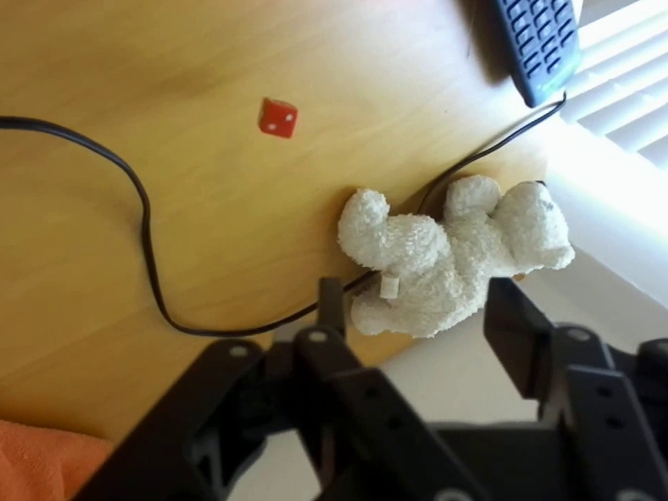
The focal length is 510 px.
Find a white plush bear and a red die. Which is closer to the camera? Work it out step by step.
White plush bear: pixel (460, 264), depth ≈ 39.7 cm
Red die: pixel (278, 120), depth ≈ 30.3 cm
Compare the depths: 30.3 < 39.7
Answer: red die
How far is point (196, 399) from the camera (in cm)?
10.0
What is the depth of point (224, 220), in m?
0.327
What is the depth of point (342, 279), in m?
0.422
